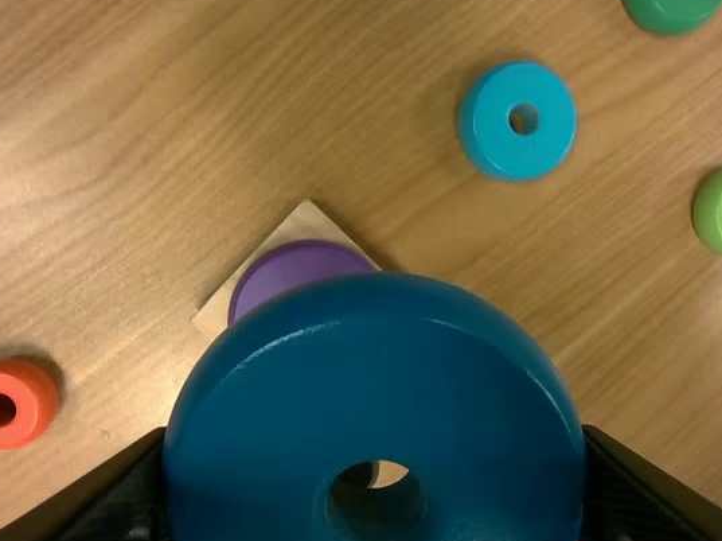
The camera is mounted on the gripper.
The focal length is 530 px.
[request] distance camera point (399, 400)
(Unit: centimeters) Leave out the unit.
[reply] 7.1
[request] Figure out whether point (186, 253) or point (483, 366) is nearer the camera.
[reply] point (483, 366)
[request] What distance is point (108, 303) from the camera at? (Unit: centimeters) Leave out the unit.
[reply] 26.8
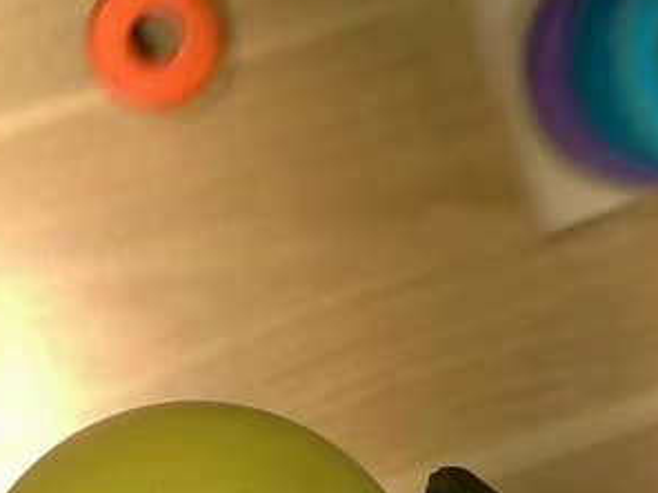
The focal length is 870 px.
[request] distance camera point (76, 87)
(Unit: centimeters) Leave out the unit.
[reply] 27.7
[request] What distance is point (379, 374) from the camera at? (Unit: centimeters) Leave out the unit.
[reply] 31.1
